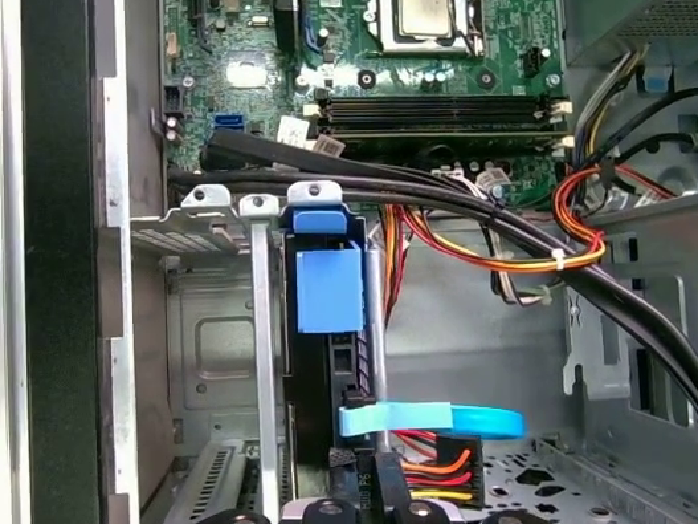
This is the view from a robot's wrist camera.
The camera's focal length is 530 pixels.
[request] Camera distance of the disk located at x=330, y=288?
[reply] 166 millimeters
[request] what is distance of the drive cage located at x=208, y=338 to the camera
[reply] 310 millimeters
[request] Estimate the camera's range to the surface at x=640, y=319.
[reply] 226 millimeters
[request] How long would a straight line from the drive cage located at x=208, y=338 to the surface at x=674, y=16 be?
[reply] 317 millimeters
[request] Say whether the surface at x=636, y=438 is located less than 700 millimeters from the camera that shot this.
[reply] yes
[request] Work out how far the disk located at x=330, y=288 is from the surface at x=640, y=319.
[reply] 144 millimeters
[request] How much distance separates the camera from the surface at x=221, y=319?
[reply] 312 millimeters
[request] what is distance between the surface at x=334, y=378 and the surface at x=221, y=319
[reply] 160 millimeters
